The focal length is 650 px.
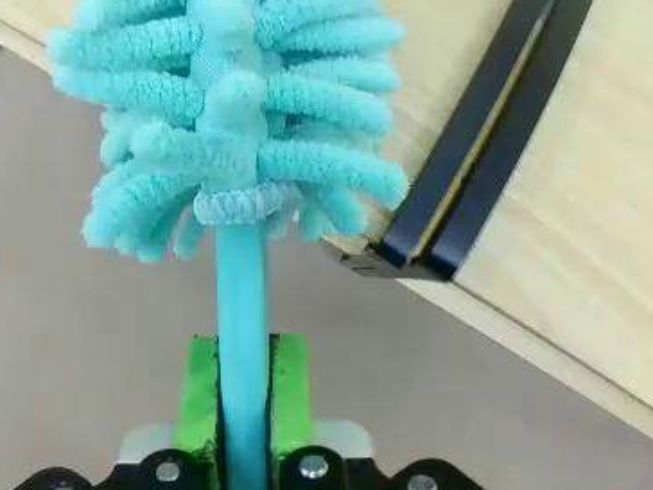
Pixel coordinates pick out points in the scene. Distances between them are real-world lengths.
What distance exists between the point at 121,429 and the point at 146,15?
0.516 m

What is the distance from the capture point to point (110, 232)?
11.8 cm

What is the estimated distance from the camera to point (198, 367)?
12.7cm

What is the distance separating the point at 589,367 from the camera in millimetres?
220

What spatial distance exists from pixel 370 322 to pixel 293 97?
462mm

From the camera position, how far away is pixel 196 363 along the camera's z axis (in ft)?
0.421

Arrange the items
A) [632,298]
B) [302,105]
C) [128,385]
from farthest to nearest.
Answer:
[128,385] → [632,298] → [302,105]

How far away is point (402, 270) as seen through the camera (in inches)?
8.27

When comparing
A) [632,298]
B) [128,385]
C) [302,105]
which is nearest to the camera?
[302,105]

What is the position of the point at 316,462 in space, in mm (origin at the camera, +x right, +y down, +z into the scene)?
(-1, 36, 105)

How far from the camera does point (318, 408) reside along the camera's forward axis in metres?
0.554

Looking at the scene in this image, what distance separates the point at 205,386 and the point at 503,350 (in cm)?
47.4

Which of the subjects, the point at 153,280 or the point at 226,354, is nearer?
the point at 226,354

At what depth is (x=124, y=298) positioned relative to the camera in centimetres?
55.5

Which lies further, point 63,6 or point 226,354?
point 63,6

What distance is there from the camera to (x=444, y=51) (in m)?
0.221

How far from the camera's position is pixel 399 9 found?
0.221m

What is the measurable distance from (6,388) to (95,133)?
0.844 feet

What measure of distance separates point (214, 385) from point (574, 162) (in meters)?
0.157

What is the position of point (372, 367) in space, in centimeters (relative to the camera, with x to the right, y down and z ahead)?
(4.1, 10.5, 55.6)

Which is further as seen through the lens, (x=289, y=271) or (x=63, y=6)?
(x=289, y=271)

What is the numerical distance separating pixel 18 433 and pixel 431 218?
510mm

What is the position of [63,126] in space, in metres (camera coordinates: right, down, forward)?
(-0.242, -0.109, 0.559)
